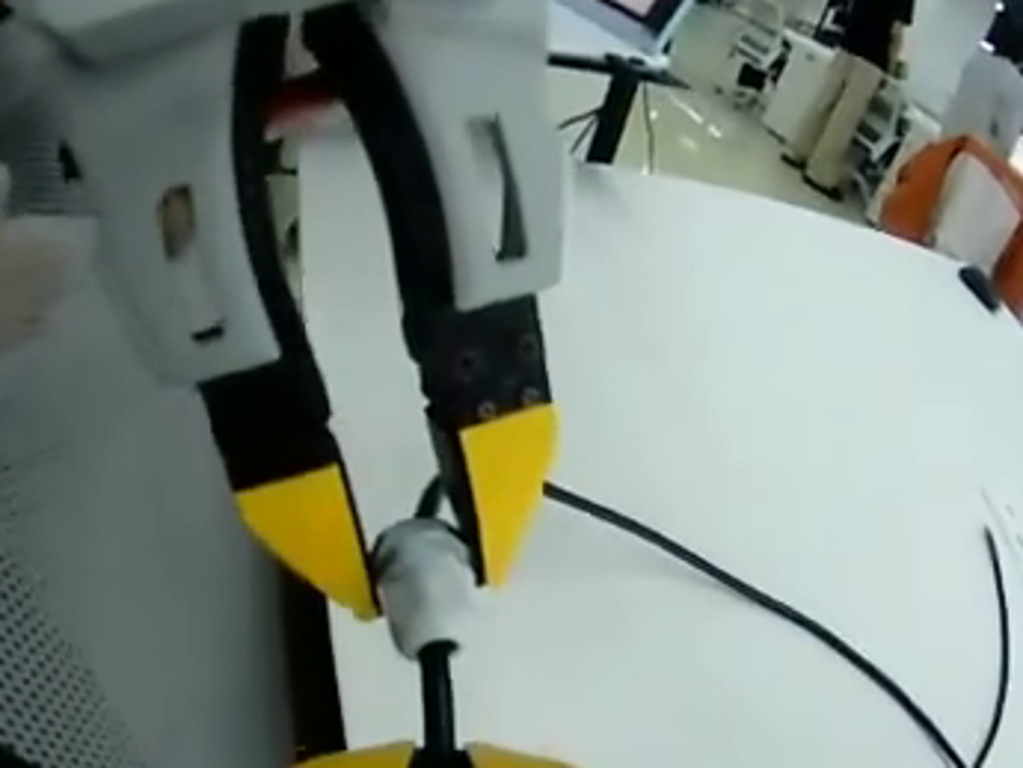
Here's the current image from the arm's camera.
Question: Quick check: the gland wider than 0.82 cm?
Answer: yes

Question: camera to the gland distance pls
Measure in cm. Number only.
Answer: 12.6

